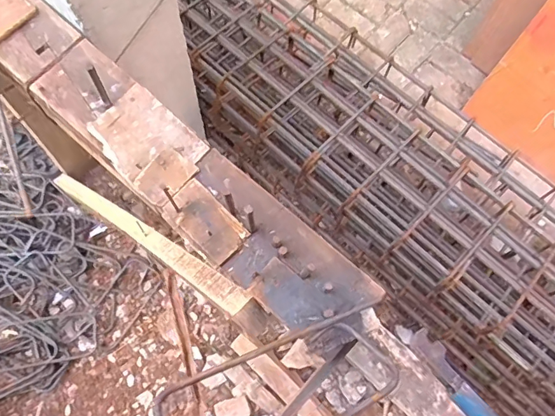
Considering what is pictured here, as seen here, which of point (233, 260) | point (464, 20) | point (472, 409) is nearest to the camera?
point (472, 409)

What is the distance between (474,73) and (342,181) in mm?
1003

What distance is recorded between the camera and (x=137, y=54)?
0.89m

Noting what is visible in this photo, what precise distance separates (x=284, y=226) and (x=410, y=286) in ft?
1.97

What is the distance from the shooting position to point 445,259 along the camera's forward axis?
3.466 feet

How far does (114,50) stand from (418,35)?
1.47 m

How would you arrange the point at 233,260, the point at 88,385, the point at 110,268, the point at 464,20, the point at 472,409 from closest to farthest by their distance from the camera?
the point at 472,409
the point at 233,260
the point at 88,385
the point at 110,268
the point at 464,20

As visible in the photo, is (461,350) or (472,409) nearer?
(472,409)

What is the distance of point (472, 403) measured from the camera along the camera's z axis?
499 mm

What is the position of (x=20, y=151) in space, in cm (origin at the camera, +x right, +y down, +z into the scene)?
(-82.4, -18.0, 149.9)

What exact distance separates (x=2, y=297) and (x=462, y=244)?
121.2cm

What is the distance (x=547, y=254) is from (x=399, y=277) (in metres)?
0.34

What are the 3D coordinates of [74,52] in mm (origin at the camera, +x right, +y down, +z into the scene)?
(-311, -238, 717)

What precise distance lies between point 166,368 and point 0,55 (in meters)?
0.91

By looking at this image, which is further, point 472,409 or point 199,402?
point 199,402

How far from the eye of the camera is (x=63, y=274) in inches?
53.87

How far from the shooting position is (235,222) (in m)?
0.64

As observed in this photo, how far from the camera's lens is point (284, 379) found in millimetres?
1287

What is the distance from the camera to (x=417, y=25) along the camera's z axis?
76.62 inches

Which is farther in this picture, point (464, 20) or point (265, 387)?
point (464, 20)

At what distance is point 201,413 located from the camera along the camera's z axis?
1268 mm

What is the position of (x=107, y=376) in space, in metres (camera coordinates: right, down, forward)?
(-0.468, 0.466, 1.292)

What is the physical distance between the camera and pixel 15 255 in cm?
132.6
